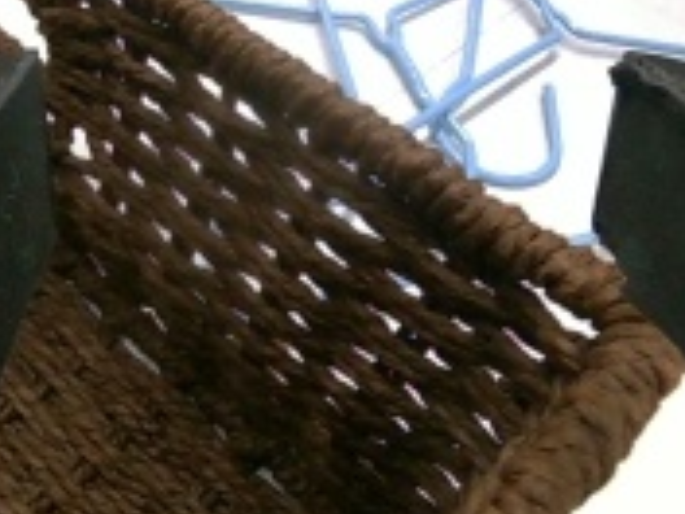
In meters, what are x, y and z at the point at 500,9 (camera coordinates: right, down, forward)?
(0.071, -0.112, 0.380)

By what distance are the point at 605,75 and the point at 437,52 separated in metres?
0.072

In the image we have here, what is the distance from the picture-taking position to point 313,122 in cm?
14.8

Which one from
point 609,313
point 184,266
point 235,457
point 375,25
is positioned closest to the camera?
point 609,313

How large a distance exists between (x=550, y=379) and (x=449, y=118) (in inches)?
7.93

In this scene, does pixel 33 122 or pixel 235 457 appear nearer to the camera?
pixel 33 122

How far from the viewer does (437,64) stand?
34.8 centimetres

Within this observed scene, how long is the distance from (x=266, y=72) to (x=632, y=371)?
0.260ft

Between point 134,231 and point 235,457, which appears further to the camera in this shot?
point 235,457

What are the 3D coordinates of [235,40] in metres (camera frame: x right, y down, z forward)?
(-0.020, -0.040, 0.154)

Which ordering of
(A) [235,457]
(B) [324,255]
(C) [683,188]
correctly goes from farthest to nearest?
(A) [235,457] > (B) [324,255] > (C) [683,188]

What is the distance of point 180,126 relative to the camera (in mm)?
178

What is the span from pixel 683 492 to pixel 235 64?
0.575ft

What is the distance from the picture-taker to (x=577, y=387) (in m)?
0.116

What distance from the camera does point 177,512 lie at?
0.211 meters

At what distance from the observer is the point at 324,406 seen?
188 mm

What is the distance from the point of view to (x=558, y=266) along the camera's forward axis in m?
0.128

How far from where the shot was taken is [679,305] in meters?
0.099

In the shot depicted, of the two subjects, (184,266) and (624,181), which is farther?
(184,266)

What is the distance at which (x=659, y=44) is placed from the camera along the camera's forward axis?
0.383 m

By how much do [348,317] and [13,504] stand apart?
0.333 ft

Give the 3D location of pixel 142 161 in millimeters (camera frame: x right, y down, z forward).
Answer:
(-47, -22, 192)

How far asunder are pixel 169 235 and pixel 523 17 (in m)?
0.244
